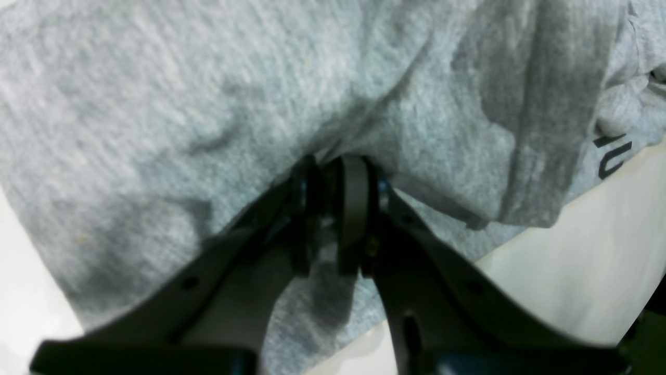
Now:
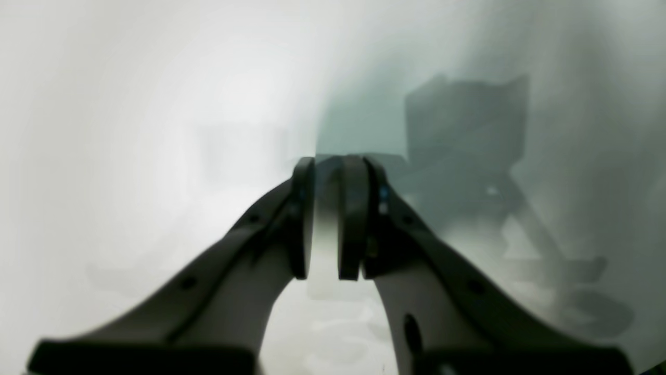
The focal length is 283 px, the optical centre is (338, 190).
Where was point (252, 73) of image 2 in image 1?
out of view
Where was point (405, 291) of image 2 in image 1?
on the gripper
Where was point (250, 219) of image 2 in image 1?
on the gripper
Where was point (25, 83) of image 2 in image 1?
out of view
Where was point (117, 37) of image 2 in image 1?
out of view
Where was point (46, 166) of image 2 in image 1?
out of view
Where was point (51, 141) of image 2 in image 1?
out of view
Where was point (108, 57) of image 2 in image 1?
out of view
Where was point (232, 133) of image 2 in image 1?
out of view
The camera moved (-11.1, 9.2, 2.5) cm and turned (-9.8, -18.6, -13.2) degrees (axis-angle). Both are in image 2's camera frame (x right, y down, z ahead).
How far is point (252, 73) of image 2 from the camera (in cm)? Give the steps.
Same point in image 1: out of view, so can't triangulate
Depth ≈ 11.3 cm
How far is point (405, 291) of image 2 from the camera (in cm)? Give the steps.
Same point in image 1: it moves with the camera, so can't triangulate
Depth ≈ 8.1 cm
